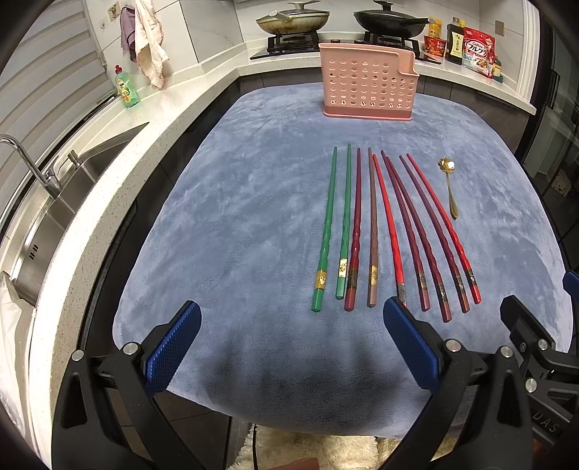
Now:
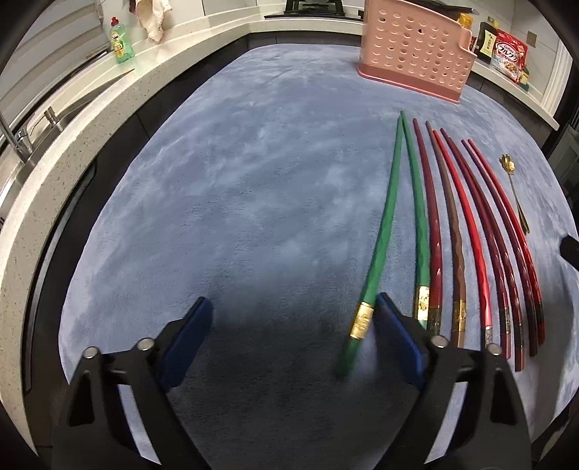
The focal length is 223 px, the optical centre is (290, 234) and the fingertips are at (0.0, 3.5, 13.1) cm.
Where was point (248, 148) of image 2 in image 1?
[243, 189]
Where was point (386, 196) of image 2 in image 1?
[324, 209]
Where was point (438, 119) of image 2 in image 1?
[381, 143]
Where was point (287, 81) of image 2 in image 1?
[268, 131]
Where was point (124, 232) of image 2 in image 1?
[170, 245]
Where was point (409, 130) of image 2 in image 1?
[351, 160]
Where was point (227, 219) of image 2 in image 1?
[233, 232]
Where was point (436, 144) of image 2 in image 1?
[373, 165]
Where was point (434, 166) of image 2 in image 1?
[366, 183]
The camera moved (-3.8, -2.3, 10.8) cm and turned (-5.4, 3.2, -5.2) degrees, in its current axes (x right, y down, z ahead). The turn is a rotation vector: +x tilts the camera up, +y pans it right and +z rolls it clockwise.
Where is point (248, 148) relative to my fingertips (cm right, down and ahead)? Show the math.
In image 1: (243, 189)
Lens distortion: small
Without the rotation = (243, 189) rotated by (5.4, -3.2, 5.2) degrees = (234, 161)
Disparity in x = 234 - 248 = -14 px
Pixels from centre = 234 - 290 = -56 px
Depth = (focal length * move right - pixels from centre * move ahead) / disparity = (223 * (-3.8) - (-56) * 10.8) / (-14) = (-847.4 - (-604.8)) / (-14) = -242.6 / (-14) = 17.3 cm
Right of the camera ~ -3.4 cm
Down from the camera ~ -7.2 cm
Offset = (right, down, depth) - fingertips = (-3.4, -7.2, 17.3) - (0.0, 3.5, 13.1) = (-3.4, -10.7, 4.2) cm
Between the fingers? no
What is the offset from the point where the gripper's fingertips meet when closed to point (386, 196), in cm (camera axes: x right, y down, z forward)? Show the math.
In image 1: (324, 209)
Lens distortion: too large to triangulate
Depth ~ 14.4 cm
Right of the camera ~ 6.7 cm
Down from the camera ~ -2.6 cm
Offset = (right, down, depth) - fingertips = (6.7, -2.6, 14.4) - (0.0, 3.5, 13.1) = (6.7, -6.1, 1.3) cm
Between the fingers? no
